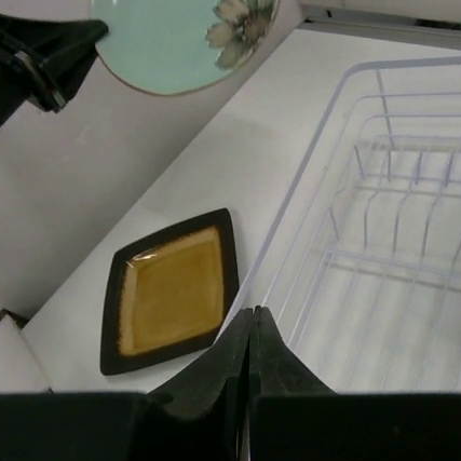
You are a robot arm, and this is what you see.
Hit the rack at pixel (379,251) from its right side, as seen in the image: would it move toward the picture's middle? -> yes
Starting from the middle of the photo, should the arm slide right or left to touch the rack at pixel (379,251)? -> right
